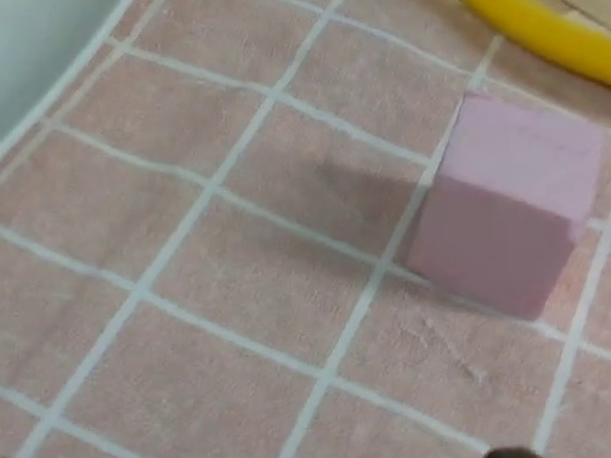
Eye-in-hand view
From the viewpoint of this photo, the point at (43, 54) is 297 millimeters away.
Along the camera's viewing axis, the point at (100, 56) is 314 millimeters out.
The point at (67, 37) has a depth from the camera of 300 millimeters.
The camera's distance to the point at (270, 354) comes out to 251 millimeters.
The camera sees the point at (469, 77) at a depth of 329 millimeters.
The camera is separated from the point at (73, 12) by 309 millimeters.
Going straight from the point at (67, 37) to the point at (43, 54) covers 8 millimeters.
